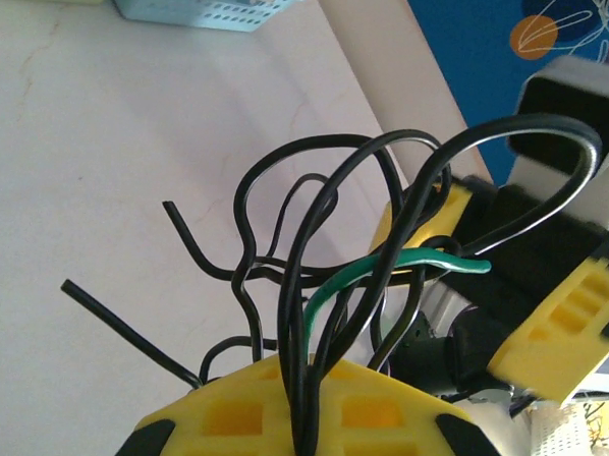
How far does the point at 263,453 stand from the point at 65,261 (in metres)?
0.233

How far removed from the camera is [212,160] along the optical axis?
1.207ft

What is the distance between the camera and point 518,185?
19.8 centimetres

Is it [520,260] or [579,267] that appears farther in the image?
[520,260]

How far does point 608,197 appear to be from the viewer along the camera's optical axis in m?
0.174

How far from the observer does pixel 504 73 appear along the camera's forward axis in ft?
2.054

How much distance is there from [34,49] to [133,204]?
12.6cm

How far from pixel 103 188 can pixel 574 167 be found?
0.278 metres

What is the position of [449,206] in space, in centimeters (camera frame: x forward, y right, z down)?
(19.3, 7.0, -1.1)

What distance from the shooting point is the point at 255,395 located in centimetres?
7.2

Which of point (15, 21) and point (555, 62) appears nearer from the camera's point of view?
point (555, 62)

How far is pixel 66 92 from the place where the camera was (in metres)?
0.280

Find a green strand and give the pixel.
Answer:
[400, 262]

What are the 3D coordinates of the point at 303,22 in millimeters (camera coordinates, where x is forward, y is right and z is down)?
(626, -1, -323)

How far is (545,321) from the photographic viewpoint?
14.5cm

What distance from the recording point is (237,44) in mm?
464

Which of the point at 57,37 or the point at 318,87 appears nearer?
the point at 57,37

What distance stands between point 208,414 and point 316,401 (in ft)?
0.060
